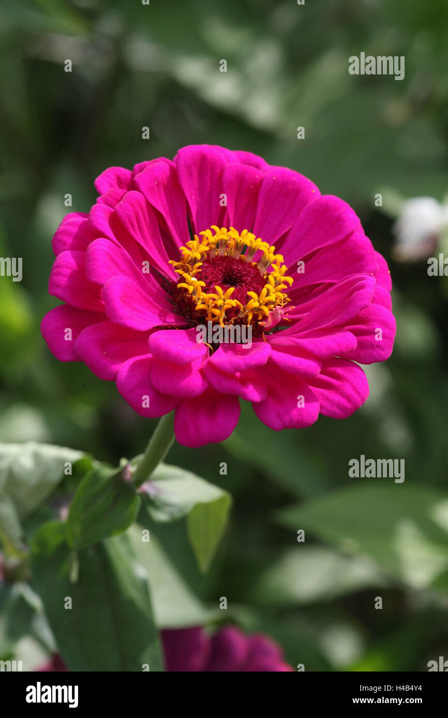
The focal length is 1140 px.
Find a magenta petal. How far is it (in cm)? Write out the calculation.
Location: (166, 199)
Opposite edges: (151, 164), (184, 243)
Size in pixels = √((184 - 151)² + (243 - 164)²) = 86 px
Actual size ≈ 1.9 cm
Distance = focal length × actual size / size in pixels = 1140 × 1.9 / 86 = 25.2 cm
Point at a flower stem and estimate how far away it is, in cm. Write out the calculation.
Location: (155, 449)
Opposite edges: (136, 485), (173, 411)
Size in pixels = √((173 - 136)² + (485 - 411)²) = 83 px
Actual size ≈ 1.7 cm
Distance = focal length × actual size / size in pixels = 1140 × 1.7 / 83 = 23.3 cm
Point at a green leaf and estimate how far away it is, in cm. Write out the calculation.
Location: (95, 603)
Opposite edges: (42, 527), (140, 670)
Size in pixels = √((140 - 42)² + (670 - 527)²) = 173 px
Actual size ≈ 3.8 cm
Distance = focal length × actual size / size in pixels = 1140 × 3.8 / 173 = 25.0 cm
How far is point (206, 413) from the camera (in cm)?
21.7
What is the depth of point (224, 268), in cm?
26.2
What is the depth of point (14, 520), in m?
0.268
